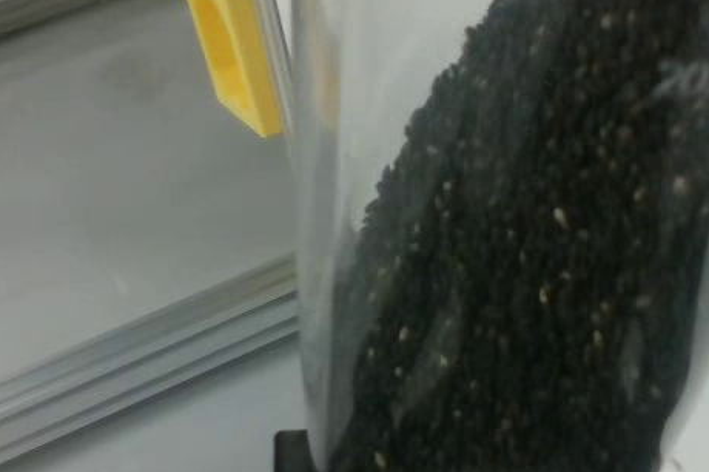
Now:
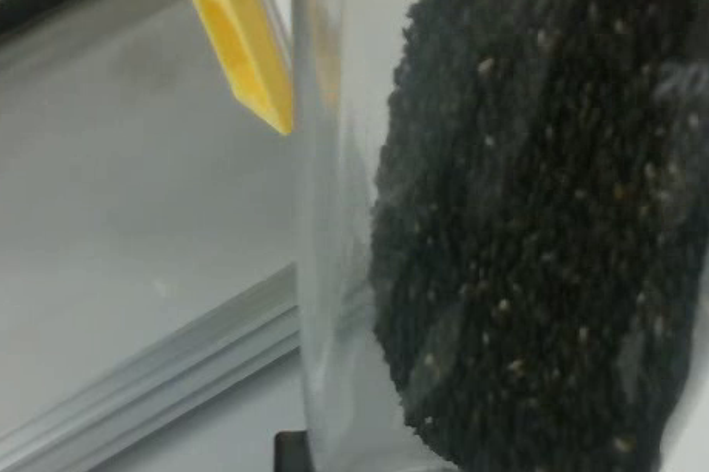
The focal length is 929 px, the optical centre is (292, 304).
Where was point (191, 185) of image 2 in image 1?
[164, 191]
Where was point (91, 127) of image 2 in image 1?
[69, 128]
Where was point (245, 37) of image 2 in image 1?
[236, 35]
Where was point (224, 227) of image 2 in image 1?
[192, 233]
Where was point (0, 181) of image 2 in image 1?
out of view
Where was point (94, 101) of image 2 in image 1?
[75, 104]
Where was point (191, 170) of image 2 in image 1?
[165, 177]
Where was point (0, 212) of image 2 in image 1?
out of view
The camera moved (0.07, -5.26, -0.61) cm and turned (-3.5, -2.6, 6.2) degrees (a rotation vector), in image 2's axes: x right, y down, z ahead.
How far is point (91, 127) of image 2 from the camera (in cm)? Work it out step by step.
Match in image 1: (69, 128)
Lens distortion: small
Without the rotation = (69, 128) rotated by (3.5, 2.6, -6.2) degrees = (90, 94)
Parallax in y = 94 - 127 = -33 px
Pixels from centre = 94 - 304 = -210 px
Depth = (focal length * move down - pixels from centre * move ahead) / parallax = (929 * (-5.26) - (-210) * (-0.61)) / (-33) = (-4886.54 - 128.1) / (-33) = -5014.64 / (-33) = 152.0 cm
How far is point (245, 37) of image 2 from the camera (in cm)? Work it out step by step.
Match in image 1: (236, 35)
Lens distortion: small
Without the rotation = (236, 35) rotated by (3.5, 2.6, -6.2) degrees = (245, -21)
Parallax in y = -21 - 37 = -58 px
Pixels from centre = -21 - 304 = -325 px
Depth = (focal length * move down - pixels from centre * move ahead) / parallax = (929 * (-5.26) - (-325) * (-0.61)) / (-58) = (-4886.54 - 198.25) / (-58) = -5084.79 / (-58) = 87.7 cm
